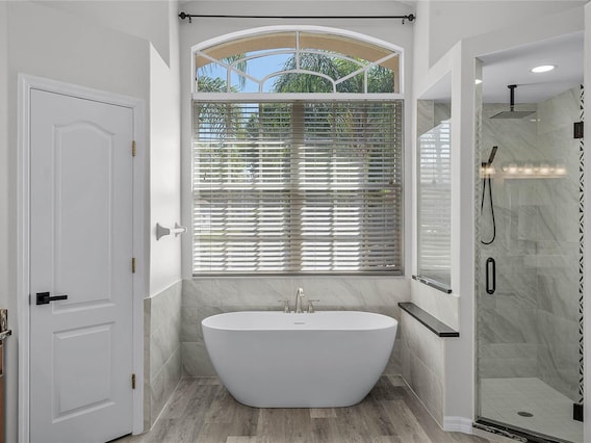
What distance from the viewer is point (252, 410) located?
3.12 meters

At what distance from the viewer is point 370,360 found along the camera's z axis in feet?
10.0

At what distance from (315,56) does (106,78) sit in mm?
1923

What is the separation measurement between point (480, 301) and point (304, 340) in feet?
3.73

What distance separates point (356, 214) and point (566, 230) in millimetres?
1561

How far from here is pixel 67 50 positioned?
250 centimetres

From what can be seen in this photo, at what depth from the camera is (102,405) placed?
2667 mm

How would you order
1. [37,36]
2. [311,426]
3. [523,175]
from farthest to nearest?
[523,175] > [311,426] > [37,36]

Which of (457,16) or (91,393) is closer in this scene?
(91,393)

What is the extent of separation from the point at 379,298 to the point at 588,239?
1854mm

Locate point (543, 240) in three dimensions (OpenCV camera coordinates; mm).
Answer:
(1870, 145, 3438)

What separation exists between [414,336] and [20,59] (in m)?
3.08

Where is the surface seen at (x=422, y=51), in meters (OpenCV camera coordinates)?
(1.00, -1.33, 3.56)

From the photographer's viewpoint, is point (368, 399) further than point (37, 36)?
Yes

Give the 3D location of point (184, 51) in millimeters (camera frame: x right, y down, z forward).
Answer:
(-926, -1421, 3800)

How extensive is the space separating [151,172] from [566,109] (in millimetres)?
2857

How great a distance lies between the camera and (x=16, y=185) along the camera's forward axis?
232 centimetres

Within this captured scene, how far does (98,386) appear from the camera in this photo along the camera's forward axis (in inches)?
104

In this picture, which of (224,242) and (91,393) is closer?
(91,393)

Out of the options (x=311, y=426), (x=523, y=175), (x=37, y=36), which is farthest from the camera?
(x=523, y=175)

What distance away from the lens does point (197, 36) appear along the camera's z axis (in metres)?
3.81

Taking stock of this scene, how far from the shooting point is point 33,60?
238 centimetres

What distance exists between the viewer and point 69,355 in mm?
2526
